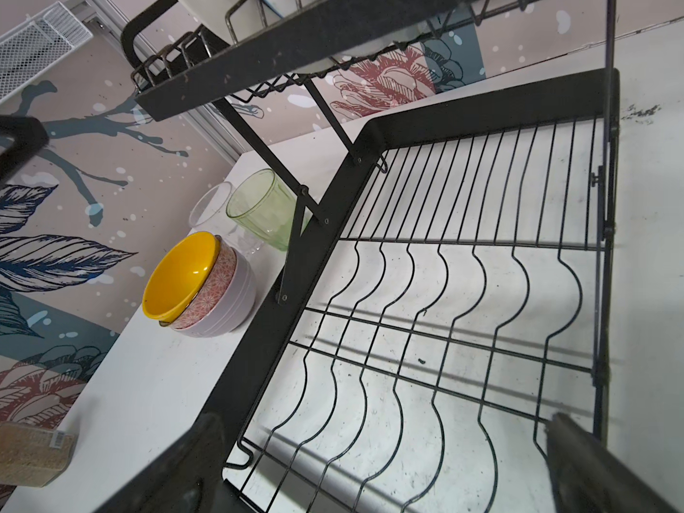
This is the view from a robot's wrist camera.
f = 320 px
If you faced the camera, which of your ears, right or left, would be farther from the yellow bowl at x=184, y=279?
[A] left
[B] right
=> A
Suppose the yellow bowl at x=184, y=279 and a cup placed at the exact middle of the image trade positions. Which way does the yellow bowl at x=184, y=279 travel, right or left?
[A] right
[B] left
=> A
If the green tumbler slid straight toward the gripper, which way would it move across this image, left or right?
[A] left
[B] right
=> B
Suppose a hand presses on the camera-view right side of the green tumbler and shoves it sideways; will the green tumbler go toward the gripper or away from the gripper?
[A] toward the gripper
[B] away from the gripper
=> B
